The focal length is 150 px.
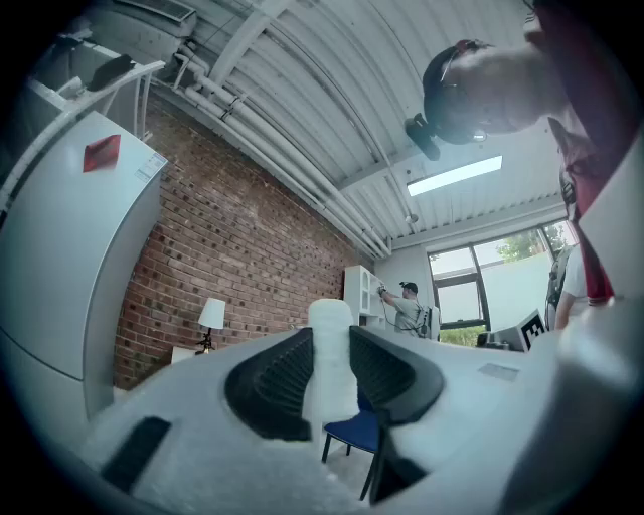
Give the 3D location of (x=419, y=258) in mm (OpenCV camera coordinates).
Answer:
(1897, 14, 2757)

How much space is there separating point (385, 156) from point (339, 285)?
1.74 m

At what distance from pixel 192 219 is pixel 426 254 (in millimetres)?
3511

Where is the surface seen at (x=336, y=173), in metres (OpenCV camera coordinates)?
(0.168, -1.161, 1.937)

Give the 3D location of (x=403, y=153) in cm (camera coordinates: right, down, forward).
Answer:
(94.3, -125.1, 149.3)

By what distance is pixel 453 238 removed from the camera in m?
2.40

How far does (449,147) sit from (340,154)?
4.442 feet

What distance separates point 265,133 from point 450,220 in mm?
3292

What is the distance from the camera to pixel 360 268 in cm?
210.6

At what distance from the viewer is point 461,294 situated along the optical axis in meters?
2.27

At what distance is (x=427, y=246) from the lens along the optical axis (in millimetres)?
2722

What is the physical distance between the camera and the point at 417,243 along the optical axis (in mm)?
2833

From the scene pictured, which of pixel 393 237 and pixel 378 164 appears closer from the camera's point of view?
pixel 378 164

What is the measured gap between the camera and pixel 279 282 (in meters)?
1.42

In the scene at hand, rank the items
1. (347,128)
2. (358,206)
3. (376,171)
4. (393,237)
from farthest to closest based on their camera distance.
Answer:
(393,237), (358,206), (376,171), (347,128)

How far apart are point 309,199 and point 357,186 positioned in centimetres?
66.7

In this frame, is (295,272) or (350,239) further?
(350,239)

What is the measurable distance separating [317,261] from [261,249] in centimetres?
77.0

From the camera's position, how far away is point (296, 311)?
150.0cm

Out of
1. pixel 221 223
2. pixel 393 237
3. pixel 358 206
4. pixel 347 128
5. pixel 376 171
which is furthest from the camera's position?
pixel 393 237

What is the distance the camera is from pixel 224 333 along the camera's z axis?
0.94m

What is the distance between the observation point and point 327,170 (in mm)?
1899
